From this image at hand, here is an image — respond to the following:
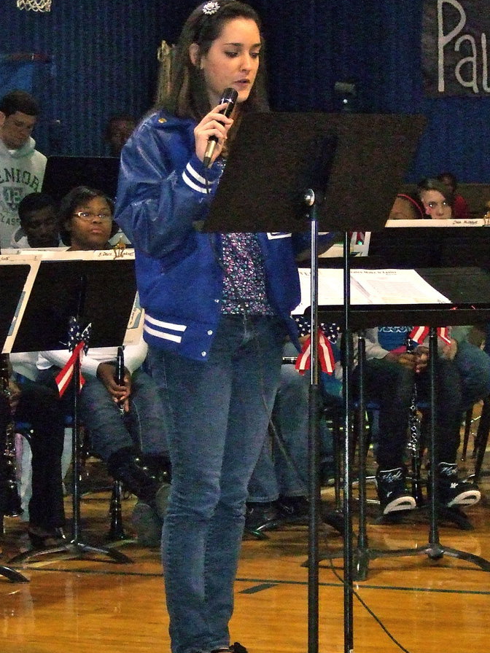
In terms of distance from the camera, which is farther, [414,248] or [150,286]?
[414,248]

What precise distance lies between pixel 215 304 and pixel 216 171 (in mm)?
315

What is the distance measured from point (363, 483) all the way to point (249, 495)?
1.91 meters

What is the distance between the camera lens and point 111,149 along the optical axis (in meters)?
20.0

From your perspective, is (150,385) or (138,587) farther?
(150,385)

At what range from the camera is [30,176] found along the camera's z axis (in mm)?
15518

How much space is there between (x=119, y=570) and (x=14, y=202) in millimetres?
6611

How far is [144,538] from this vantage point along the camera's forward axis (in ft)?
32.3

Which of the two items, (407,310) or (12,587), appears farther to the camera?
(12,587)

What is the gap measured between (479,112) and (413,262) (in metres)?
16.1

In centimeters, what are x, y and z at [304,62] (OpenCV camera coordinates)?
(58, -257, 2685)

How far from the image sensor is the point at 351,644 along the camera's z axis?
6331 millimetres

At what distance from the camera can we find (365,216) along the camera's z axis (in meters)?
6.05

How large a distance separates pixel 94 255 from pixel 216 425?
120 inches

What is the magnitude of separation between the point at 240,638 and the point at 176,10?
64.8 feet

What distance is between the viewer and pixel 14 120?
49.6 ft

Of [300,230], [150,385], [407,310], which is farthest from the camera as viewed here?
[150,385]

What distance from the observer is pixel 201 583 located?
621cm

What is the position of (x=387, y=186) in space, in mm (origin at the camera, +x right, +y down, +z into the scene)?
(312, -305, 6032)

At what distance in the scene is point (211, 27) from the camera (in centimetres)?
609

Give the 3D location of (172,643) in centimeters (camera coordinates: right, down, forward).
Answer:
(-17, 74, 641)

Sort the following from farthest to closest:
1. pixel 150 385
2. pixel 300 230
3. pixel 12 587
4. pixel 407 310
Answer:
1. pixel 150 385
2. pixel 12 587
3. pixel 407 310
4. pixel 300 230

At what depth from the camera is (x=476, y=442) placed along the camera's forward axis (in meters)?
12.1
